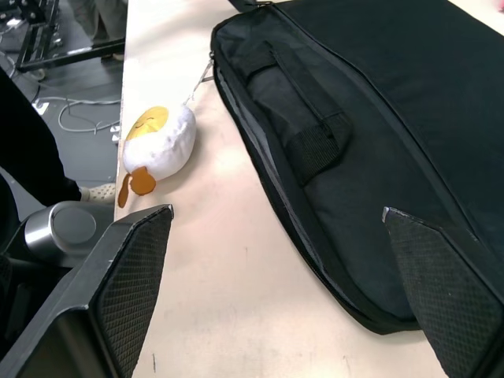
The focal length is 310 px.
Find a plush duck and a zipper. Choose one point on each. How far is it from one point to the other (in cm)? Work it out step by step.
Plush duck: pixel (160, 139), depth ≈ 26.4 cm
Zipper: pixel (354, 74), depth ≈ 27.1 cm
Gap across the image ≈ 17.9 cm
Depth gap = 27.1 − 26.4 = 0.7 cm
Total distance = √(gap across the image² + depth gap²) = √(17.9² + 0.7²) = 17.9 cm
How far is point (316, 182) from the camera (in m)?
0.220
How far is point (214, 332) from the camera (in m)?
0.197
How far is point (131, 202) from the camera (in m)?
0.260
